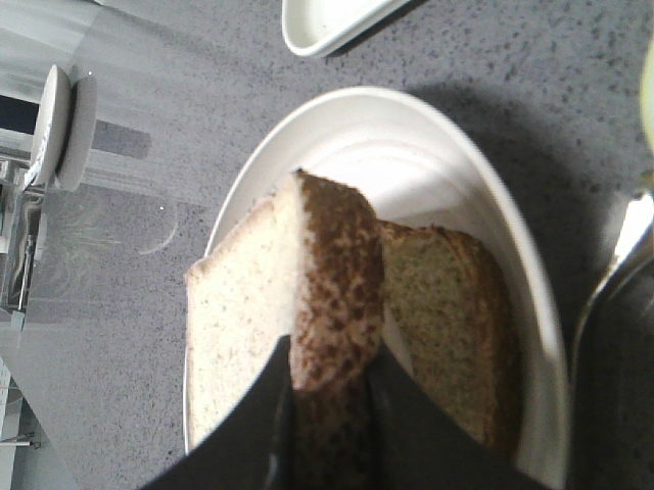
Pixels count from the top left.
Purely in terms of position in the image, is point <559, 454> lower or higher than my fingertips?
lower
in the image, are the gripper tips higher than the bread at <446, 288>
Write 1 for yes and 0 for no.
0
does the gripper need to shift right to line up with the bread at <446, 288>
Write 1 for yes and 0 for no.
1
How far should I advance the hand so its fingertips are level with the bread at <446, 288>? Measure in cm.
about 1.8 centimetres
